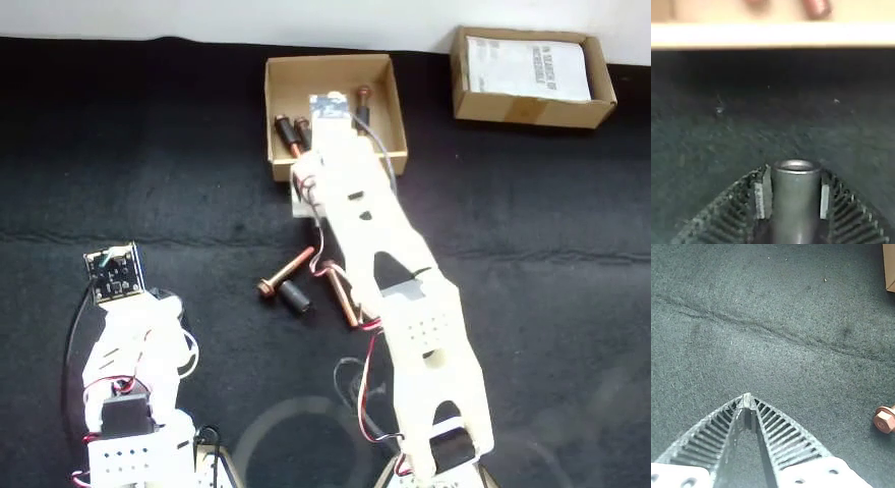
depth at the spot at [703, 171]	159 mm
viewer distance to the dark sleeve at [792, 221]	124 mm
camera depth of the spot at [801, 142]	147 mm
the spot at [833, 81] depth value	139 mm
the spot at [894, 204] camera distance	143 mm
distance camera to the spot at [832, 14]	138 mm
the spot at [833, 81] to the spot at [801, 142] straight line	30 mm
